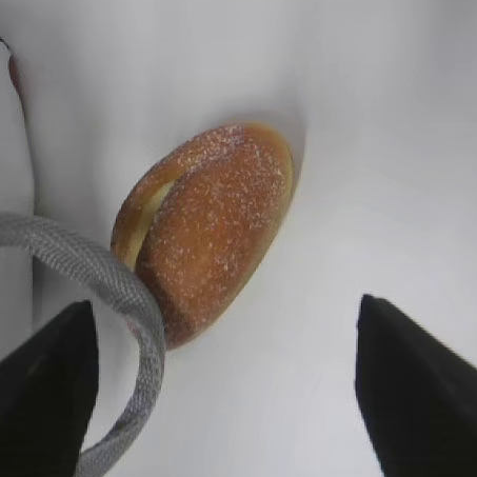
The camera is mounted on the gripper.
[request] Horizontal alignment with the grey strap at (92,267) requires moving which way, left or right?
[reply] Left.
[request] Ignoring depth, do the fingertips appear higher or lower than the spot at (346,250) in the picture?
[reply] Lower.
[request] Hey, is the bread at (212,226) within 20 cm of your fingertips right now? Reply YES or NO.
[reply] YES.
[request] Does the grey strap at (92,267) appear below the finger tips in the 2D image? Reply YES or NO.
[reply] NO.
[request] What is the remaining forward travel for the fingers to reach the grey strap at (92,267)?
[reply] 0.062 m.
